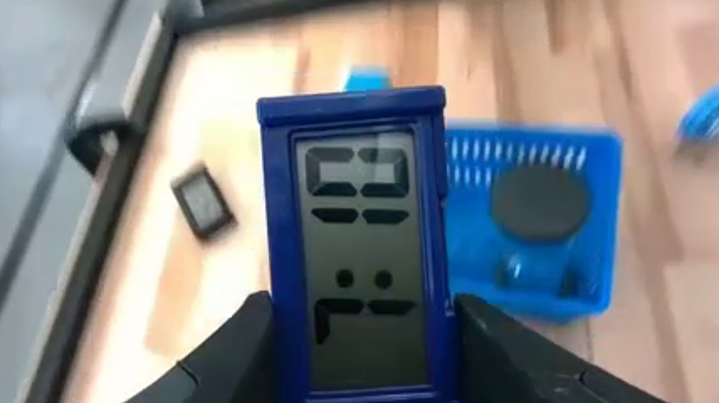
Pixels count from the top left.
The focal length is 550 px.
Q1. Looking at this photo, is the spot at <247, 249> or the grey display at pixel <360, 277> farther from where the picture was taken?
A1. spot at <247, 249>

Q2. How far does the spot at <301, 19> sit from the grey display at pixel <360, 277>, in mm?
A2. 486

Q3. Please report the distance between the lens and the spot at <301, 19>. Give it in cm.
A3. 54.1

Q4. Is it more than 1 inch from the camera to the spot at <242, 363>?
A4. yep

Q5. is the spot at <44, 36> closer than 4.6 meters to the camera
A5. yep

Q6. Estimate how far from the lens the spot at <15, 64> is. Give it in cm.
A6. 221.1

